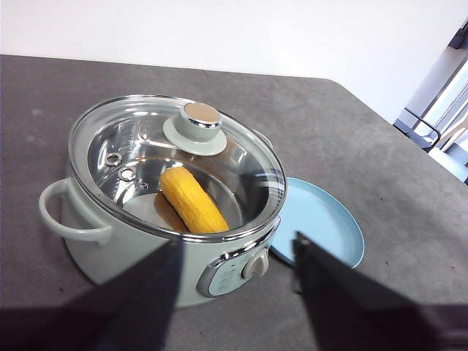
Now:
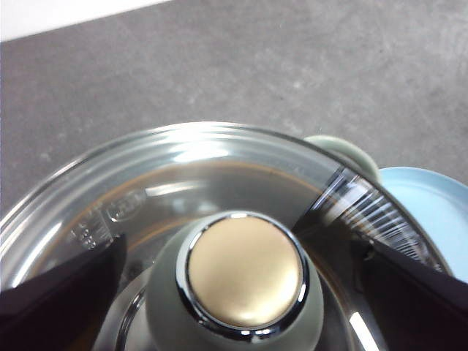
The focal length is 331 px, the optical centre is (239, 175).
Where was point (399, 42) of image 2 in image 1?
[325, 129]
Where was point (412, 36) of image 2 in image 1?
[335, 128]
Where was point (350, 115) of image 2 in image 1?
[281, 154]
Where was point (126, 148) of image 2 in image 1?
[155, 100]
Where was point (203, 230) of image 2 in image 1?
[189, 106]
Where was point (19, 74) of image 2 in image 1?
[80, 77]
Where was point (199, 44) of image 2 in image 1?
[198, 95]
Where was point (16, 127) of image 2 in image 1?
[73, 102]
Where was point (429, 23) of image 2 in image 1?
[349, 125]
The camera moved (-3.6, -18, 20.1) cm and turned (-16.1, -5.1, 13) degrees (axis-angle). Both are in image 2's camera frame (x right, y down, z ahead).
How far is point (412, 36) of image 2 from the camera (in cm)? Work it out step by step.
Match in image 1: (335, 128)
Lens distortion: small
With the camera's turn undone = (335, 128) rotated by (16.1, 5.1, -13) degrees = (353, -4)
Shift in x = 353 − 412 = -59 px
Pixels from centre = 353 − 239 = 114 px
Depth = (focal length × move right − pixels from centre × move ahead) / shift = (331 × (-3.6) − 114 × 20.1) / (-59) = (-1191.6 − 2291.4) / (-59) = -3483 / (-59) = 59.0 cm
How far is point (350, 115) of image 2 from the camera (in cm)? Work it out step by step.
Match in image 1: (281, 154)
Lens distortion: small
With the camera's turn undone = (281, 154) rotated by (16.1, 5.1, -13) degrees = (298, 42)
Shift in y = 42 − 115 = -73 px
Pixels from centre = 42 − 175 = -133 px
Depth = (focal length × move down − pixels from centre × move ahead) / shift = (331 × (-18) − (-133) × 20.1) / (-73) = (-5958 − (-2673.3)) / (-73) = -3284.7 / (-73) = 45.0 cm
